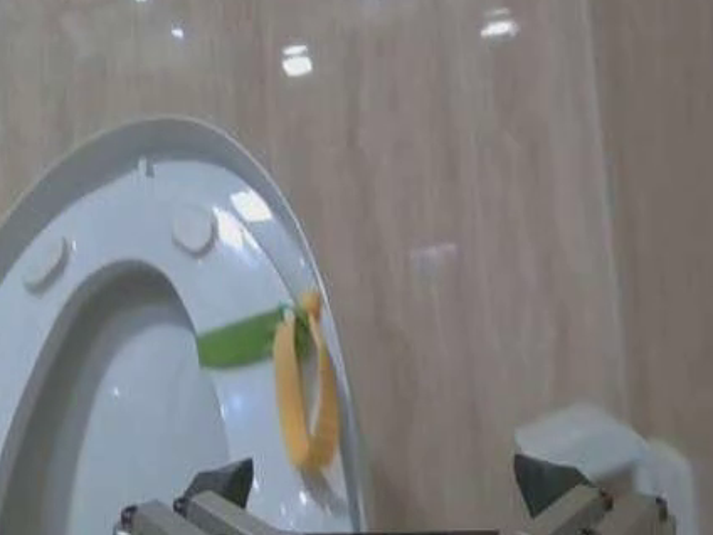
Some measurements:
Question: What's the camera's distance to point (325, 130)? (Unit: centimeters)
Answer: 73.2

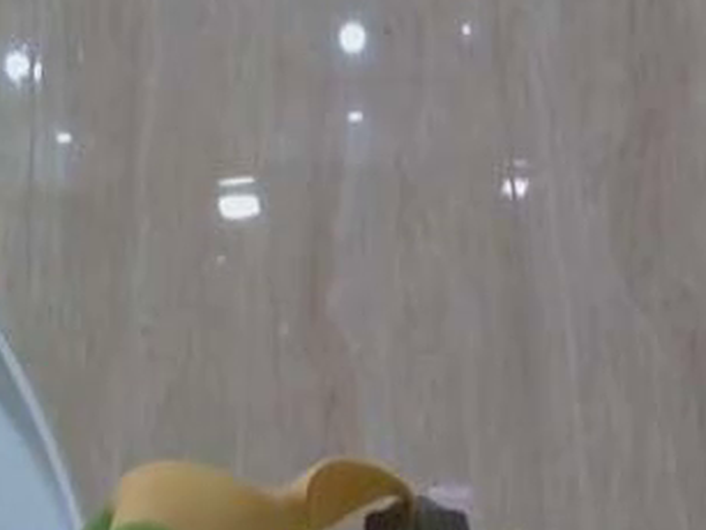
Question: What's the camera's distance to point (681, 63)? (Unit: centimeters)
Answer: 67.7

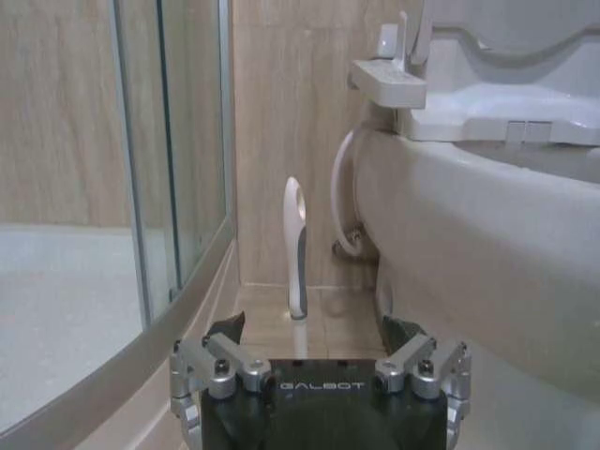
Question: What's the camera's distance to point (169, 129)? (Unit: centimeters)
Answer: 52.5

